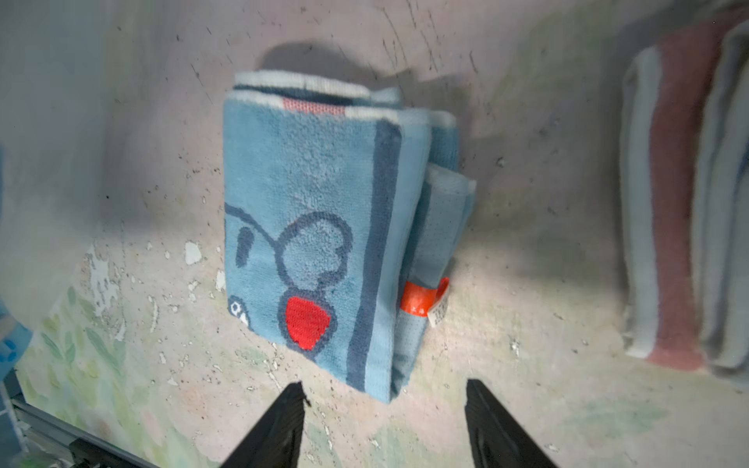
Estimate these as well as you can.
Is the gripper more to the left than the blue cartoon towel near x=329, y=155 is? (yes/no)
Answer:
No.
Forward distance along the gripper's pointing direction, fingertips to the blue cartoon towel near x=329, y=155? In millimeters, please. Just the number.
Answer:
69
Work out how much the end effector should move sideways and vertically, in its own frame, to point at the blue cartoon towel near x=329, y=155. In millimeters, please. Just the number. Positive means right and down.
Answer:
(-25, -66)
